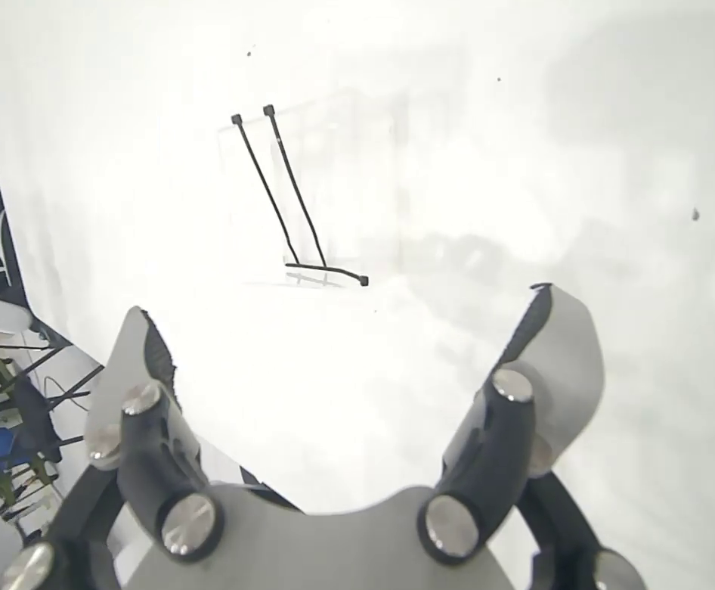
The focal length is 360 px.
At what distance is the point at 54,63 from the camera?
0.330 meters

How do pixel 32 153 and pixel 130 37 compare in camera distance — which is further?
pixel 32 153

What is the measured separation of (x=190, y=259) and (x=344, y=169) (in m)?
0.179

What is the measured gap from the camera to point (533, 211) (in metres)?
0.164

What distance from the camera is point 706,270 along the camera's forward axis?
14.0 cm

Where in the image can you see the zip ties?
(293, 182)

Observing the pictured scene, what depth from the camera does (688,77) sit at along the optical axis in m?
0.128

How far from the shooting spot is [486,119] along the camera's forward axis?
162mm

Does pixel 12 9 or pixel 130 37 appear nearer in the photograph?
pixel 130 37

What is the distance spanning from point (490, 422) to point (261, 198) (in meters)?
0.215

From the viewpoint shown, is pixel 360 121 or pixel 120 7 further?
pixel 120 7

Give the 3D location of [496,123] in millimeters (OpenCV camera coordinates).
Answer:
(64, -78, 161)

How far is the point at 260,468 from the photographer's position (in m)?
0.327

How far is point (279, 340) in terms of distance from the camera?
0.269m

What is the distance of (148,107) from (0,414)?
3.082 metres

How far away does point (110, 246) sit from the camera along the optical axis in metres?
0.367

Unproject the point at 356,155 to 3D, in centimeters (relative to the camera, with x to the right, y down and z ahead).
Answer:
(0.0, -8.0, 19.8)

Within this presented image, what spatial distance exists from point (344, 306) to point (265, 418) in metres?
0.147
